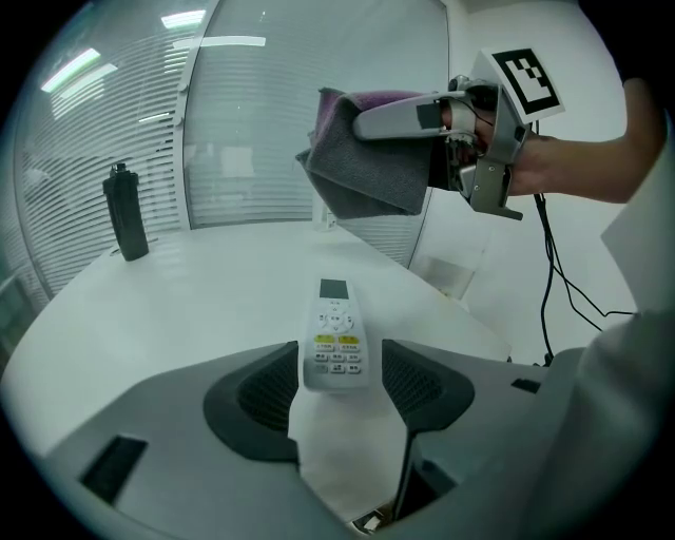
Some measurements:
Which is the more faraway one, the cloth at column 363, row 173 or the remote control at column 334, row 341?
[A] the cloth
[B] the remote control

[A]

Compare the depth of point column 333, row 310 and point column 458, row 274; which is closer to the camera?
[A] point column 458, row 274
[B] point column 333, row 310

[B]

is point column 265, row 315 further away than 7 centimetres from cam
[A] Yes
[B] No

[A]

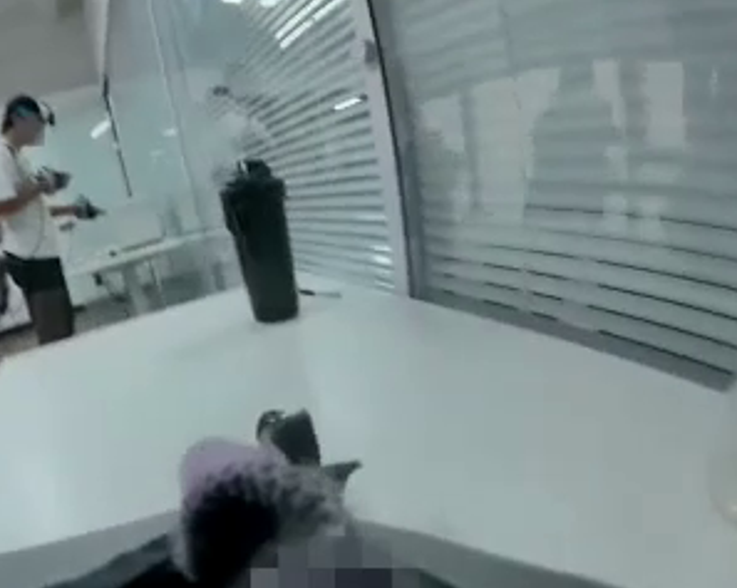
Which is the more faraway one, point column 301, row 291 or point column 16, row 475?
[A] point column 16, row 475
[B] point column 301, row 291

[B]

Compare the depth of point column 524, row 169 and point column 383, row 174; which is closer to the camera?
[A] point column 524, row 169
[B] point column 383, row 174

[A]

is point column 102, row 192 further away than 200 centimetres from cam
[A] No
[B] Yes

[B]

